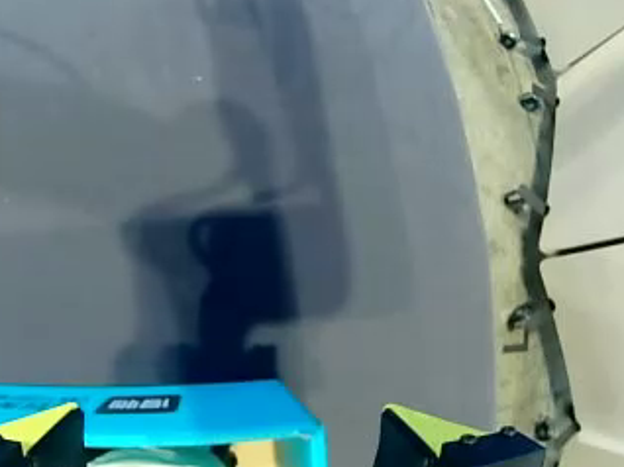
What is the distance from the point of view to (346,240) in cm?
38.2

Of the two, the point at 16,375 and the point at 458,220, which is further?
the point at 458,220

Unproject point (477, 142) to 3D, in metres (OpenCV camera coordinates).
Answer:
(0.601, -0.324, 1.380)

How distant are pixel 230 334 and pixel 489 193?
1.245 metres

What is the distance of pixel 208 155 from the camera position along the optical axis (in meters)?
0.366

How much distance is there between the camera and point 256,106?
38.6 centimetres

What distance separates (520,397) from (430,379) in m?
1.167

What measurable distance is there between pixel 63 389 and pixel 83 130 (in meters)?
0.241

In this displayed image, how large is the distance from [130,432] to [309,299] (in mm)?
204

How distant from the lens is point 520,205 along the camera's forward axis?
1.362 m

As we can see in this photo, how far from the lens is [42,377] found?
29.3 cm

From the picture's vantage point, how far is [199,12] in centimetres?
39.2

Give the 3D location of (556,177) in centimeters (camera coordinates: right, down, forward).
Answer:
(88.0, -20.3, 128.8)

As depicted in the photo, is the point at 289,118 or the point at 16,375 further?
the point at 289,118

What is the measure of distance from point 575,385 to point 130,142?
57.97 inches

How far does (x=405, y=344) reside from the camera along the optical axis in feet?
1.243

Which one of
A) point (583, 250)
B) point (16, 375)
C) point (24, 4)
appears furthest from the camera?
point (583, 250)

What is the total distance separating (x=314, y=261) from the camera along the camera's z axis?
371 mm

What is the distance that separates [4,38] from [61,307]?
12.54 inches

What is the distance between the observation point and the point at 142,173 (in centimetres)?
34.8

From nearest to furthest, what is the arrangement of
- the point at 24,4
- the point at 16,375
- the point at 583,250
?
1. the point at 16,375
2. the point at 24,4
3. the point at 583,250

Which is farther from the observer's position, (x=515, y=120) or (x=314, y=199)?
(x=515, y=120)

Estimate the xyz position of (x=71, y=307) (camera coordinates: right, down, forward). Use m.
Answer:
(-0.206, 0.063, 0.312)
